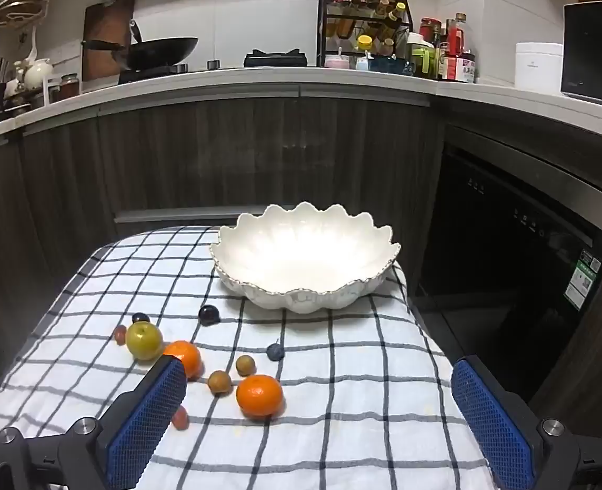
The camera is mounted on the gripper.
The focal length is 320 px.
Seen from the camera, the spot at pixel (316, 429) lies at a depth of 27.5 cm.
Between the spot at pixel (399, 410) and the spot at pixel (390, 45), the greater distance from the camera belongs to the spot at pixel (390, 45).
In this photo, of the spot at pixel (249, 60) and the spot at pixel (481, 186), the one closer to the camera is the spot at pixel (481, 186).
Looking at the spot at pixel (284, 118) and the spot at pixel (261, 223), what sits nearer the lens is the spot at pixel (261, 223).
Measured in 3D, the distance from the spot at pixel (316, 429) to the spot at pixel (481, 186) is 61.6 cm.
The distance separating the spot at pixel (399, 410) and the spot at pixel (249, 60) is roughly 100.8 cm.
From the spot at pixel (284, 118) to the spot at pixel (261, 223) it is 37.1 cm.
